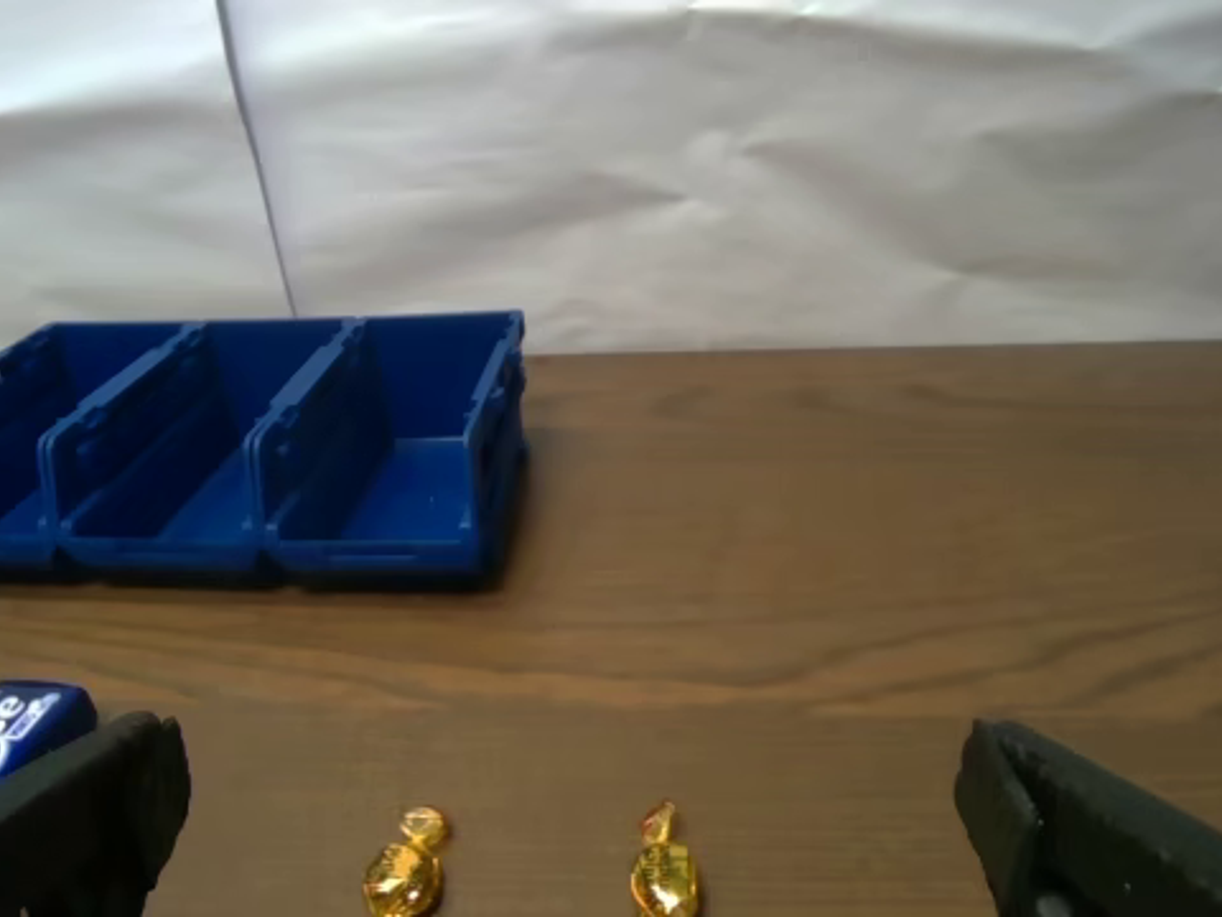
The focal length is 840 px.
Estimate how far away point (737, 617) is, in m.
0.359
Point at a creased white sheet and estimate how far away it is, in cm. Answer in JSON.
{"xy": [16, 189], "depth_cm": 58.9}
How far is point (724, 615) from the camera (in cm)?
36.1
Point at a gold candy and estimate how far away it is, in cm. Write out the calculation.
Position in the image: (408, 869)
Endpoints: (375, 859), (438, 865)
Size in the image = √((438 − 375)² + (865 − 859)²) = 63 px
True size ≈ 2.0 cm
Distance = focal length × true size ÷ size in the image = 840 × 2.0 ÷ 63 = 26.7 cm
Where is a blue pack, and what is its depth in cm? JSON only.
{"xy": [29, 717], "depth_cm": 29.9}
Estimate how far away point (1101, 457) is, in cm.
45.1
